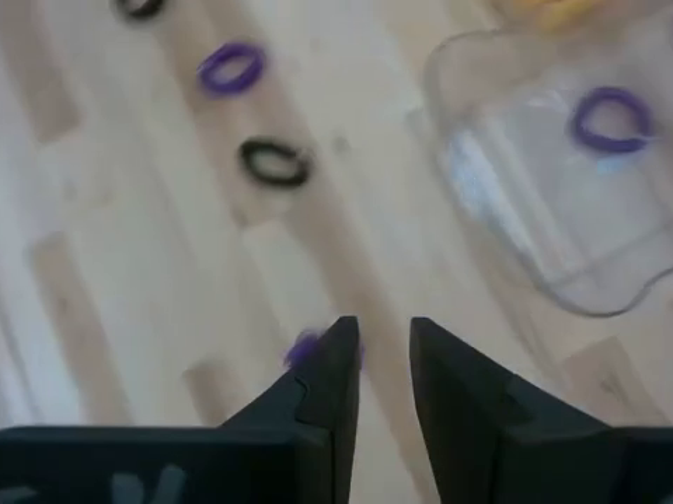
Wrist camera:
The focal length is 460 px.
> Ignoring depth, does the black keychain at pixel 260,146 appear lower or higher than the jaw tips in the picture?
higher
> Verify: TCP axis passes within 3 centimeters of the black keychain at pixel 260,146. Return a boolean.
false
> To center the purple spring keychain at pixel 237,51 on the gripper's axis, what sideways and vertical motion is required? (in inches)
4 inches left and 3 inches up
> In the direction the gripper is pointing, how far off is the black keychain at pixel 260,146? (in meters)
0.28 meters
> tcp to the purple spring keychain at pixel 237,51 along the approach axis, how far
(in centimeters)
31 centimeters
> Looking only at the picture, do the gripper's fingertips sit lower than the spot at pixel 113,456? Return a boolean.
false
